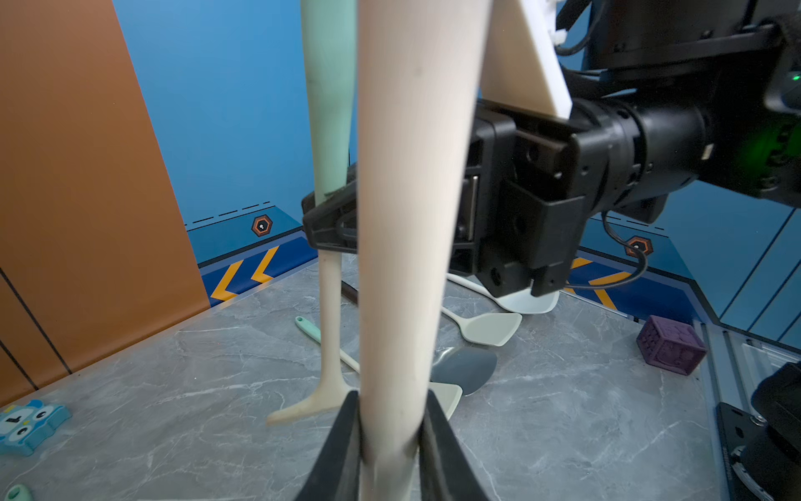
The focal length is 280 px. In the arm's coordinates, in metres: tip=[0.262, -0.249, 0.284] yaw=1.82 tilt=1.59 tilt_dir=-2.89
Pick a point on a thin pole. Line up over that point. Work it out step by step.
Thin pole: at (411, 217)
Spot straight below the gripper: below the image
Error right in the image ≈ 0.001 m
Error up in the image ≈ -0.018 m, after correcting for the viewing angle (in raw pixels, the point is above the landing spot)
Image right, in the arm's axes = (cos(yaw), sin(yaw)) = (cos(1.82), sin(1.82)) = (-0.247, 0.969)
Image up, in the arm's axes = (-sin(yaw), cos(yaw)) = (-0.969, -0.247)
Move = error right × image right + error up × image up = 0.001 × (-0.247, 0.969) + (-0.018) × (-0.969, -0.247) = (0.017, 0.005) m
New position = tip + move = (0.262, -0.249) + (0.017, 0.005) = (0.279, -0.244) m
Distance to move = √(0.017² + 0.005²) = 0.018 m
Lined up before moving (within 0.02 m)? 0.018 < 0.02, so yes
